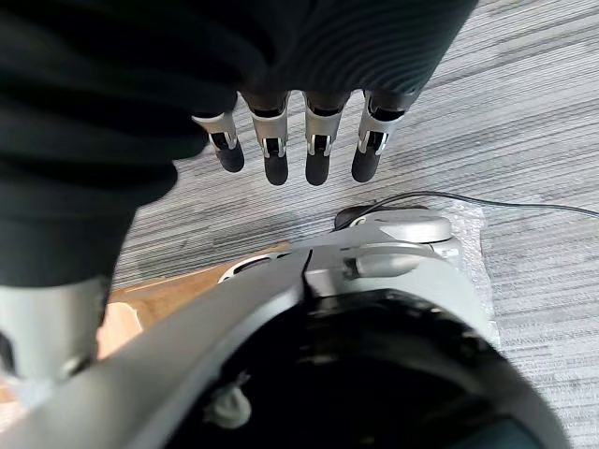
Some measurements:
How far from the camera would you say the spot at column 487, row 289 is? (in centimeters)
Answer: Roughly 54.8 cm from the viewpoint.
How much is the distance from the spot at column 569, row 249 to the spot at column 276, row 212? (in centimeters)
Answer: Looks like 55.3 cm.
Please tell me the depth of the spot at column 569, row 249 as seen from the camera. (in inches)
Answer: Its depth is about 19.9 in.
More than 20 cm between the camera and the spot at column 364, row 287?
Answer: No.
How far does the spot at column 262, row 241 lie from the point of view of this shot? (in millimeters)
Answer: Close to 645 mm.
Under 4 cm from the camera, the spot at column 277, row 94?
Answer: No.
